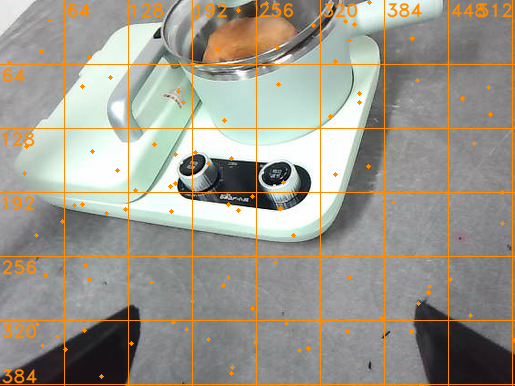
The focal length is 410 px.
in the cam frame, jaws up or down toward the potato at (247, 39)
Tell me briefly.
Looks like up.
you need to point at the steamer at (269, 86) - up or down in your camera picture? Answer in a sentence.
Go up to aim at the steamer at (269, 86).
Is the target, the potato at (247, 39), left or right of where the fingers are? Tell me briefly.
Left, I think.
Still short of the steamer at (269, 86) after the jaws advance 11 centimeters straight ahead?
Yes
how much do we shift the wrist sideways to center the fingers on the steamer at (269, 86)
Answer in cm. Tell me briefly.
Probably 0.6 centimeters to the left.
